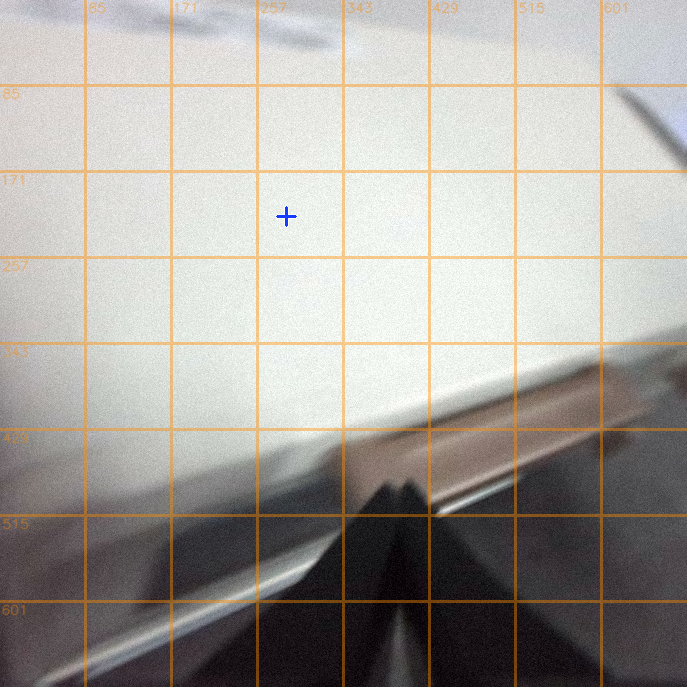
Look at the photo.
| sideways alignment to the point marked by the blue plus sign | 39 millimetres to the left. |
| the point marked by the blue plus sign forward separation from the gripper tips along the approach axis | 117 millimetres. |
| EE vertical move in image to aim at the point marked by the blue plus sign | Up. |
